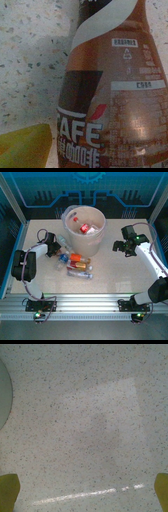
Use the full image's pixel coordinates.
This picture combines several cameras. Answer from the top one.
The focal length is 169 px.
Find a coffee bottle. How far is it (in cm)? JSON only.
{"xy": [117, 97], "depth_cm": 6.4}
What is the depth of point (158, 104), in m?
0.068
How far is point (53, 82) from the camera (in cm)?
10.4
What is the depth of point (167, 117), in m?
0.070
